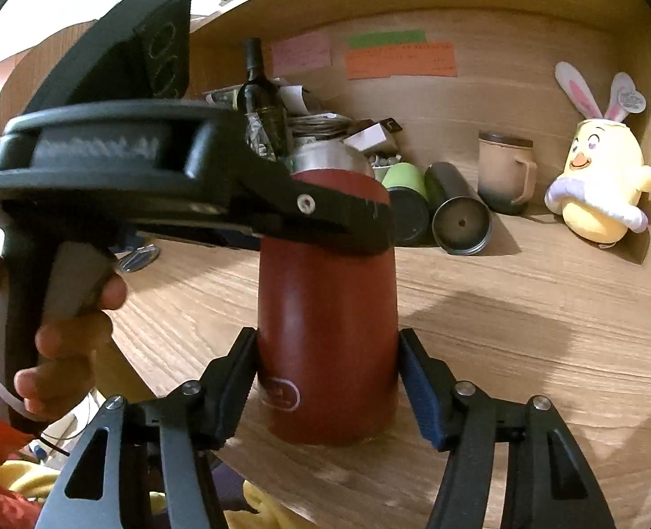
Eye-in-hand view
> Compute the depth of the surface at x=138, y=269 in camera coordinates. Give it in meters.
0.308
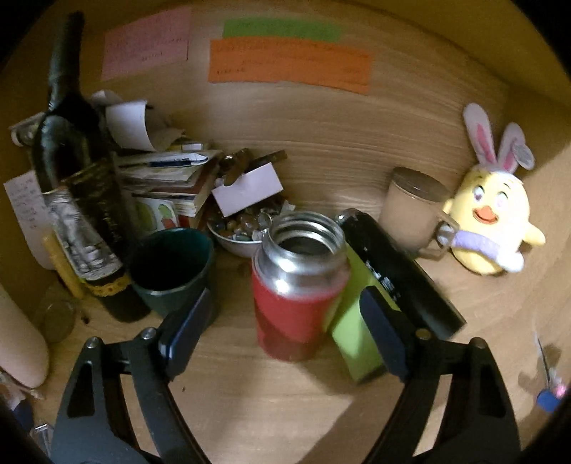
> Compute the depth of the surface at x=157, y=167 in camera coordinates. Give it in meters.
0.173
